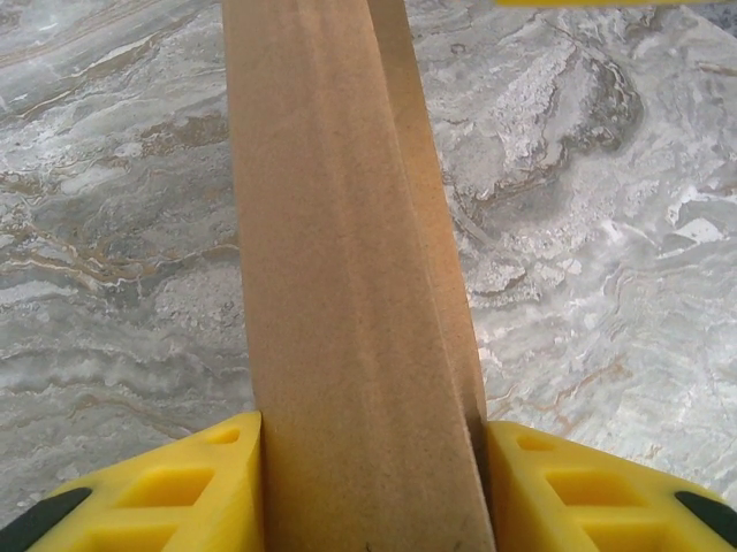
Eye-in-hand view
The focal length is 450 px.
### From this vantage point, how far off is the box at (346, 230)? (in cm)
8.9

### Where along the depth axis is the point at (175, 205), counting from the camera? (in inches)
11.3

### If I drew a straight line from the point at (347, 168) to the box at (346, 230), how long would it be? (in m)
0.014

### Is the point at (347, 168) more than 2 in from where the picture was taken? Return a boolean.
True

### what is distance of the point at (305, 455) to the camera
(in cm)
8.2

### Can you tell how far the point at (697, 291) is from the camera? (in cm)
30.2

